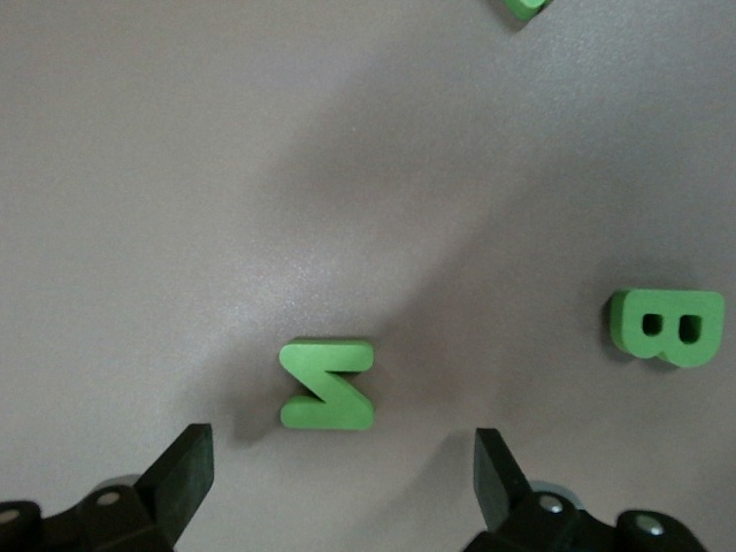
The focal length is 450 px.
how far away is pixel [488, 414] from the camera in this shot
A rough figure will do. Answer: 6 inches
What's the z-distance of pixel [679, 33] from the camera? A rough figure will do. Answer: 6 inches
what depth is pixel [158, 201] at
A rough figure will do. Answer: 6 inches
Judging from the image, how far is pixel [488, 414] from pixel [158, 201]? A rough figure will do. Answer: 5 inches
In this picture, how far from the camera is pixel [493, 512]? A rough figure will do. Answer: 5 inches
For this image, determine the depth of pixel [222, 419]. A rough figure will do. Answer: 6 inches
